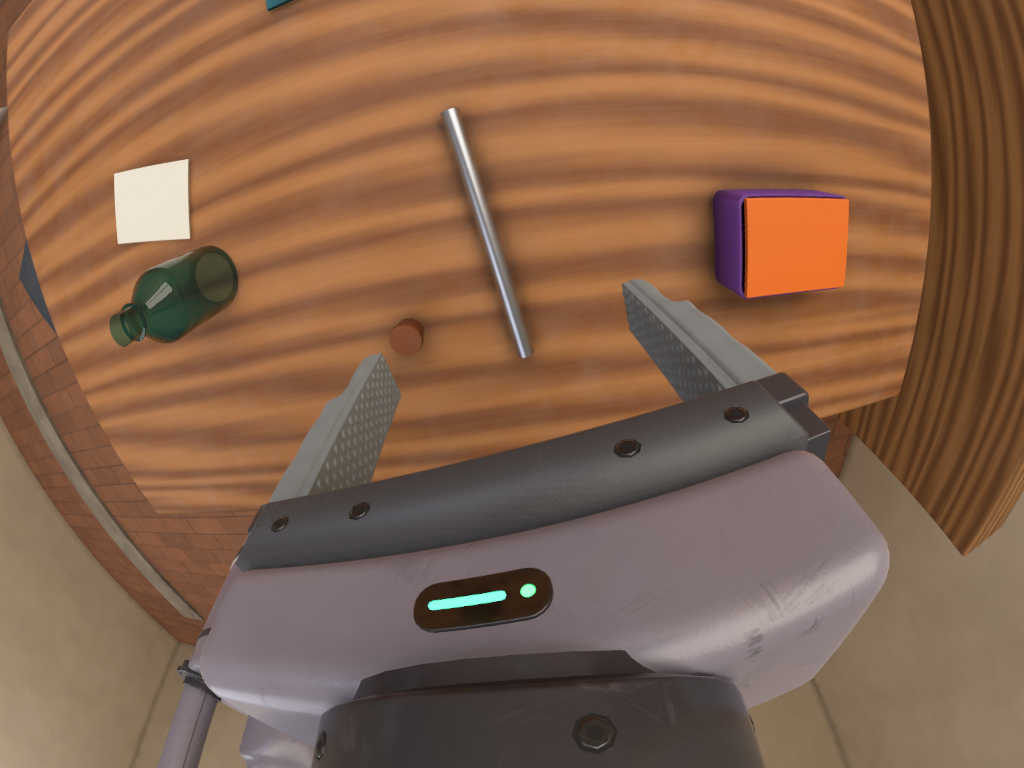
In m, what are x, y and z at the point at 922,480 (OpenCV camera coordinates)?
(0.932, 0.219, 0.605)

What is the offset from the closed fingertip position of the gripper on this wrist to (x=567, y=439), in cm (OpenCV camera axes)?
(1.3, 2.9, -11.0)

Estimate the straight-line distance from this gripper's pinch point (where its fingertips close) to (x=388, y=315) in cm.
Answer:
21.4

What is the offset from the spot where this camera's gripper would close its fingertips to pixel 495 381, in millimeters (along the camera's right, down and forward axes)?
(-13, 17, 215)

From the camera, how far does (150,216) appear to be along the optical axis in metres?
0.29

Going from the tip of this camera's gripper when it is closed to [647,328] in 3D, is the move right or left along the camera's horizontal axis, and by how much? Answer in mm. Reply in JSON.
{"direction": "right", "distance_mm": 53}

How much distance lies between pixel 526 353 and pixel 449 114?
212mm

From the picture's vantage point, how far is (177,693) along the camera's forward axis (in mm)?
1991

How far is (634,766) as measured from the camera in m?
0.02

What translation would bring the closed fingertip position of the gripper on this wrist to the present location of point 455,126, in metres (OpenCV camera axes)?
(-0.040, -0.177, 0.090)

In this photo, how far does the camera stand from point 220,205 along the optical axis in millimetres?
300

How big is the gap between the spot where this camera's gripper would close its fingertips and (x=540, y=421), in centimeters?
24.8

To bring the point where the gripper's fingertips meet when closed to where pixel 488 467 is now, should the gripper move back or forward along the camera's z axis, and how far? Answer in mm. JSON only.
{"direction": "back", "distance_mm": 110}

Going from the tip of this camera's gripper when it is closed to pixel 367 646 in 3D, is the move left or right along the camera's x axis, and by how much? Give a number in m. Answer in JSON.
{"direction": "left", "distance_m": 0.017}

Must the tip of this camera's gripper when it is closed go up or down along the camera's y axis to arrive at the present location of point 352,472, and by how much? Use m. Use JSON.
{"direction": "down", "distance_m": 0.049}

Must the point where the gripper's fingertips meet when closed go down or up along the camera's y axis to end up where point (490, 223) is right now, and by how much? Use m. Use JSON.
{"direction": "up", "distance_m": 0.108}

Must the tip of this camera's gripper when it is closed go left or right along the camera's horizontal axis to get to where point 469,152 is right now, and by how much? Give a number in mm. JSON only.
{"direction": "left", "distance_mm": 30}

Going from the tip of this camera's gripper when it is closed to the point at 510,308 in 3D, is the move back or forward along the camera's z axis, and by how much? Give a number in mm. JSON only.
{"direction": "forward", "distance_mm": 164}
